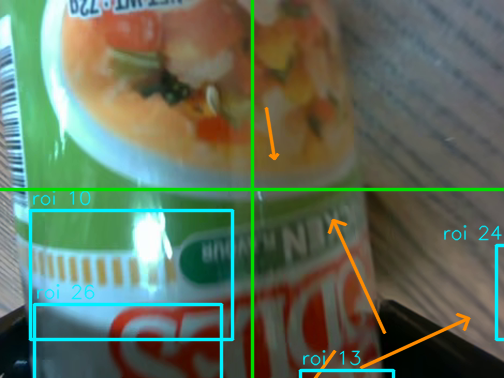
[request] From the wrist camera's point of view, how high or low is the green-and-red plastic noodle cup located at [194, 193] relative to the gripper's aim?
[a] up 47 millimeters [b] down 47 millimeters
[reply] a
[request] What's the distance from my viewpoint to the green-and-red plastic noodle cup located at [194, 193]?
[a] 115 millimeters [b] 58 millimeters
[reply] b
